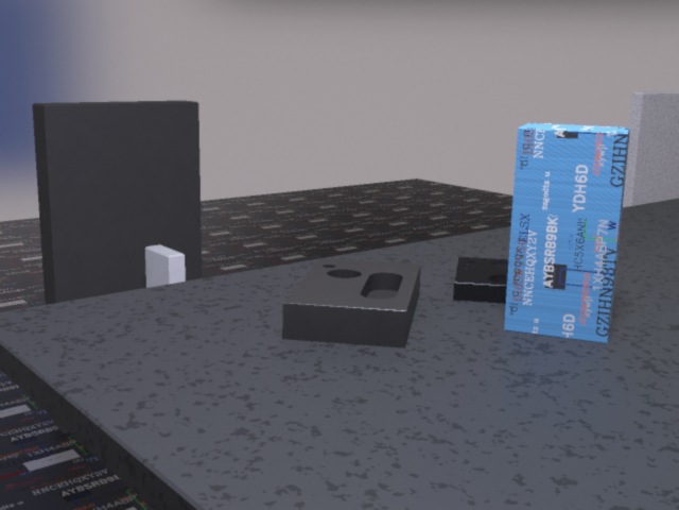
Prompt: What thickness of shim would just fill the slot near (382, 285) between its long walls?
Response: about 0.035 meters

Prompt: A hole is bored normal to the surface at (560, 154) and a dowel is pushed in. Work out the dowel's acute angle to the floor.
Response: about 0 deg

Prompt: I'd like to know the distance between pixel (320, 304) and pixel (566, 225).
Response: about 0.232 meters

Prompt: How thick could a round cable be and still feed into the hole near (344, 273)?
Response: about 0.036 meters

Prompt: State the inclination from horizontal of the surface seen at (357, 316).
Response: about 90 deg

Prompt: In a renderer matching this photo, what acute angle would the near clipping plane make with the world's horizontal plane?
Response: about 77 deg

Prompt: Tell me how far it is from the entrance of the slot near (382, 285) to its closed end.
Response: about 0.018 meters

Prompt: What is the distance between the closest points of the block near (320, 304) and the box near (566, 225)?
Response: about 0.088 meters

